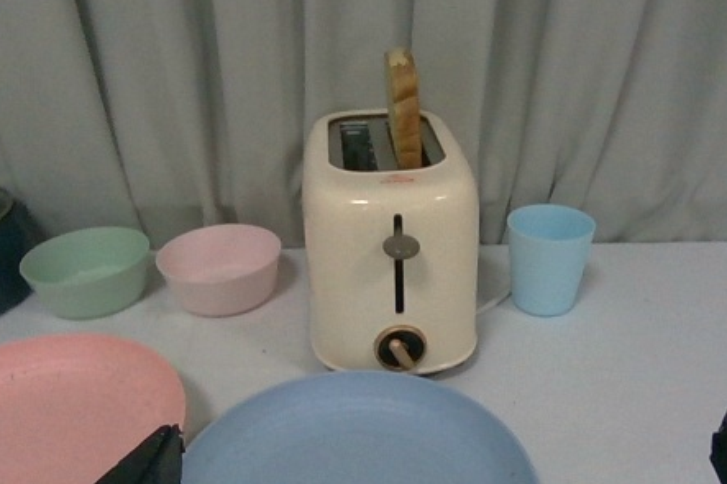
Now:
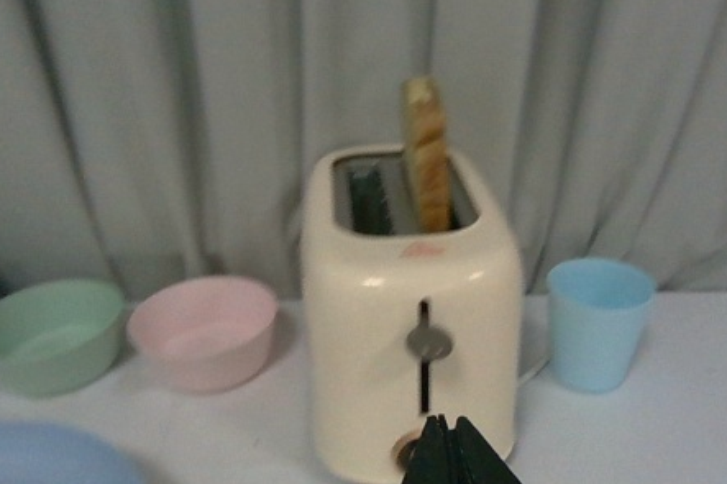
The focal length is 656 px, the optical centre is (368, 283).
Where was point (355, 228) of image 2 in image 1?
[345, 168]
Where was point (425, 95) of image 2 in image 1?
[402, 61]
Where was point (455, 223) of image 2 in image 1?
[426, 162]
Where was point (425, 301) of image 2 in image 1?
[399, 215]
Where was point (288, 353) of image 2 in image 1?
[290, 288]
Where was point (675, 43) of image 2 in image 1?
[612, 24]
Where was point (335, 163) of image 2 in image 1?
[331, 122]
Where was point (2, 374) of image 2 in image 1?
[49, 302]
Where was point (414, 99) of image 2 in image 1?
[393, 64]
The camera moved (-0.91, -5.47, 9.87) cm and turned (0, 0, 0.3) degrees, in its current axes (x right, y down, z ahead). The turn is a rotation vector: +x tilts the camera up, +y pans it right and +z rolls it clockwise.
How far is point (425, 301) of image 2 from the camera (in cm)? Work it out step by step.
In image 1: (399, 215)
Lens distortion: small
Without the rotation = (399, 215) rotated by (0, 0, -0.3) degrees = (399, 215)
Shift in y = 215 − 301 = -86 px
Pixels from centre = 215 − 283 = -68 px
Depth = (focal length × move down − pixels from centre × move ahead) ÷ shift = (656 × (-5.47) − (-68) × 9.87) ÷ (-86) = (-3588.32 − (-671.16)) ÷ (-86) = -2917.16 ÷ (-86) = 33.9 cm
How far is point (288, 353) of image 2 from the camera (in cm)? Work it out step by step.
In image 1: (290, 288)
Lens distortion: small
Without the rotation = (290, 288) rotated by (0, 0, -0.3) degrees = (290, 288)
Shift in y = 288 − 353 = -65 px
Pixels from centre = 288 − 283 = 5 px
Depth = (focal length × move down − pixels from centre × move ahead) ÷ shift = (656 × (-5.47) − 5 × 9.87) ÷ (-65) = (-3588.32 − 49.35) ÷ (-65) = -3637.67 ÷ (-65) = 56.0 cm
